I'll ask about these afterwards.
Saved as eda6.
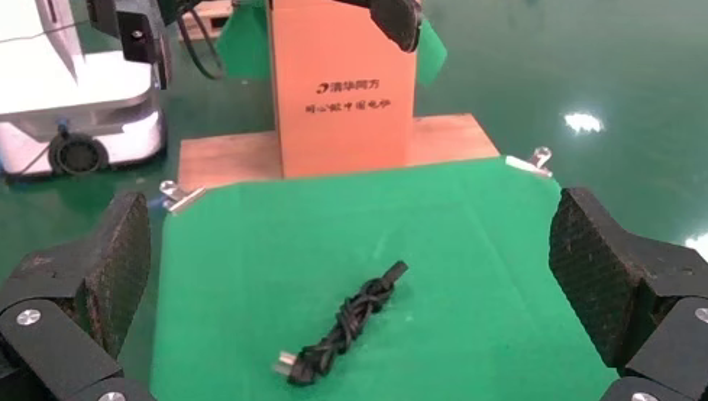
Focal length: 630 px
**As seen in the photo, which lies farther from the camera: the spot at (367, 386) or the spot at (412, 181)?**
spot at (412, 181)

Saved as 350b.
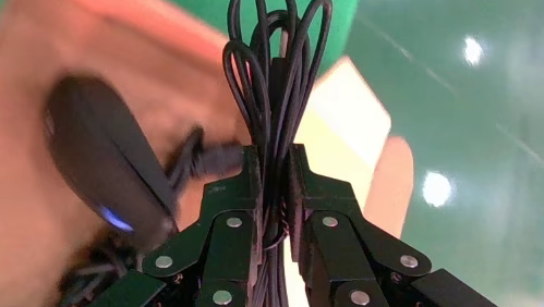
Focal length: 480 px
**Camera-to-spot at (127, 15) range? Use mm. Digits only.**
270

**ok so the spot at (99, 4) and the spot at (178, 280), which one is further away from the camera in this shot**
spot at (99, 4)

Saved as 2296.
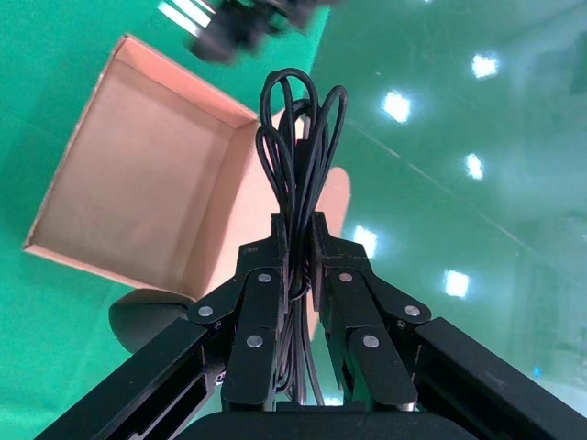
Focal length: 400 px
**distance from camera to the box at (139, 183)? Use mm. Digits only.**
434

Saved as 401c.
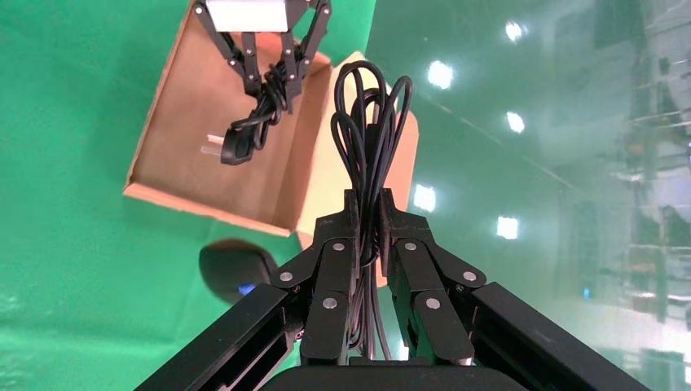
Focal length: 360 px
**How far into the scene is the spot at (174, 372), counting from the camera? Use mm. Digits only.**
70

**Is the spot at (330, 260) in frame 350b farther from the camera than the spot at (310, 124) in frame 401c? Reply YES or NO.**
NO.

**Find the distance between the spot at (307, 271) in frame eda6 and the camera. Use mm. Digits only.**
826

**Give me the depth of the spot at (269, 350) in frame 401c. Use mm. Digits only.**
91

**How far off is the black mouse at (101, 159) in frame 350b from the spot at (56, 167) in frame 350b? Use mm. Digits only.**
31

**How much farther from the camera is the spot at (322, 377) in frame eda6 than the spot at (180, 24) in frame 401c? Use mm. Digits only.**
299

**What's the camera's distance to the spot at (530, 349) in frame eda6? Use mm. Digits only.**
722

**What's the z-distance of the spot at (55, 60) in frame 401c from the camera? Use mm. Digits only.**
334

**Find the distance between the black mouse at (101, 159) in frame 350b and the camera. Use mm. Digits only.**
240

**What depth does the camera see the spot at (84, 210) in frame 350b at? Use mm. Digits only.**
271

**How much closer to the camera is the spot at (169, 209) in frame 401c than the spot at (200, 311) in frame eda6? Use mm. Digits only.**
383

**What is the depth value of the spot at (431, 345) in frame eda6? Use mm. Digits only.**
728

